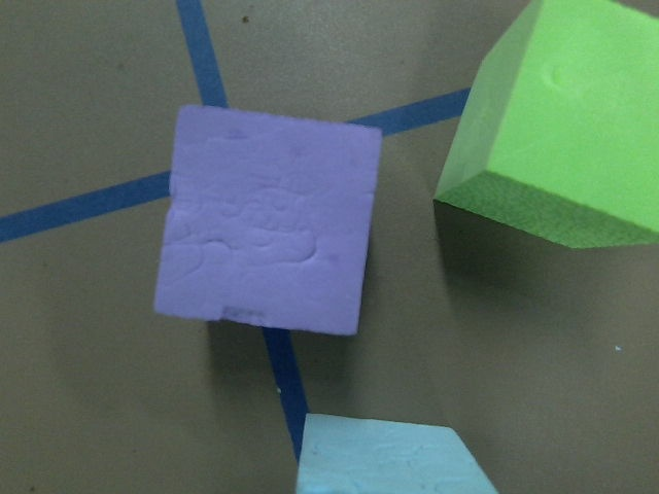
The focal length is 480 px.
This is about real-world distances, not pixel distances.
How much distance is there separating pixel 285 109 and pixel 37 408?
0.16 meters

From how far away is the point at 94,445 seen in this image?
19.0 centimetres

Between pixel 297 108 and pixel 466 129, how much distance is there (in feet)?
0.22

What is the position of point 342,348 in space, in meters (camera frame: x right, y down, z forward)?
(0.005, 0.042, 0.192)

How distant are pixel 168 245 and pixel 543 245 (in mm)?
145

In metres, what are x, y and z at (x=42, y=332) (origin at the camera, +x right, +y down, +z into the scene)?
(-0.116, 0.035, 0.191)

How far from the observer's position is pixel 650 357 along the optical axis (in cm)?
19.2

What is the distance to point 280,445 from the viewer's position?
19.0 cm

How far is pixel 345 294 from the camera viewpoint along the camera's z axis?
0.442 ft

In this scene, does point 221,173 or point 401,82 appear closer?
point 221,173

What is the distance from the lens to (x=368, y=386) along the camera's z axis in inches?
7.52

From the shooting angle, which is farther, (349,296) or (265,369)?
(265,369)

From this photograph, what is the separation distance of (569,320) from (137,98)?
19.8 centimetres

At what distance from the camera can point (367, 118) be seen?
19.5cm

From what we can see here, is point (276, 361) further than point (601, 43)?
Yes

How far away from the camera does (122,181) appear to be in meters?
0.19

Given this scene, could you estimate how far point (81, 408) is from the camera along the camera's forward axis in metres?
0.19

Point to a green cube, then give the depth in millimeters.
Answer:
[557,122], 135 millimeters
